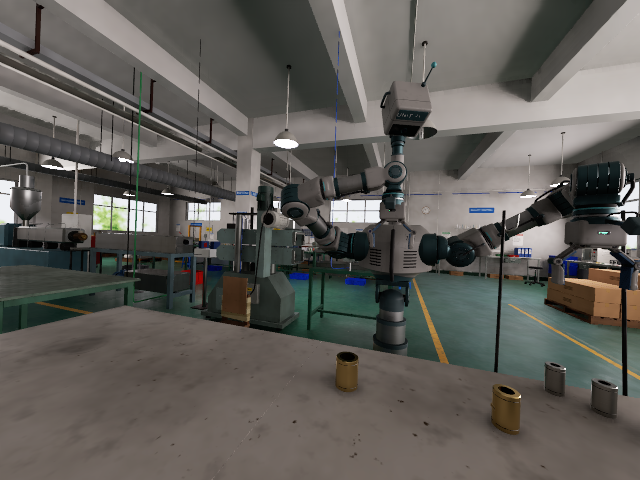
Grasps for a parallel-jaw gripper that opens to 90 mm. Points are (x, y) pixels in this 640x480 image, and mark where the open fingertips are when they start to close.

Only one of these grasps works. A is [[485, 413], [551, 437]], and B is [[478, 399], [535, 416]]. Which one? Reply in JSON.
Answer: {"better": "B", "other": "misses"}

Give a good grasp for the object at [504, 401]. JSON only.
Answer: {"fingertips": [[485, 398], [527, 414]]}

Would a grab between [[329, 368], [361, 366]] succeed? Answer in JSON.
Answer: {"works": true}

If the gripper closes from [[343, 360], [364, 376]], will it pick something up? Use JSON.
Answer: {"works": true}

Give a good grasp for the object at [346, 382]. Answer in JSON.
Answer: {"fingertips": [[331, 368], [362, 371]]}

